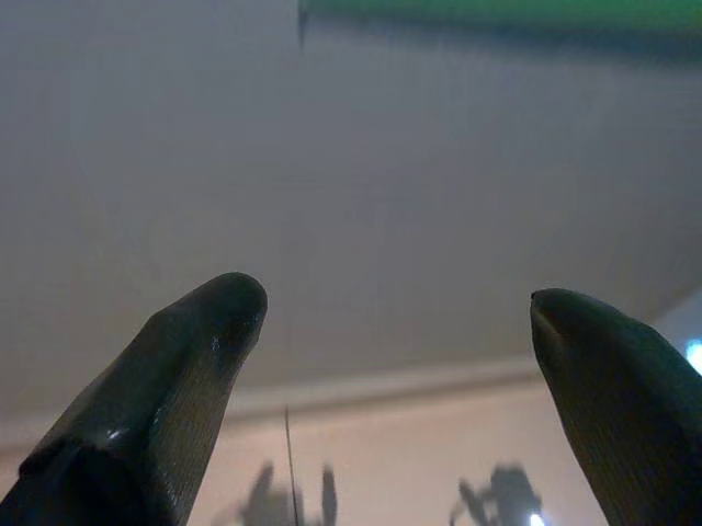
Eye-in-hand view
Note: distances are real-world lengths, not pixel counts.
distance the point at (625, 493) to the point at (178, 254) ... 360 millimetres.
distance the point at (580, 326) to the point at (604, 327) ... 5 millimetres.
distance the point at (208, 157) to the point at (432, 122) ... 154 millimetres.
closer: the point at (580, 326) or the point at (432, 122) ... The point at (580, 326).
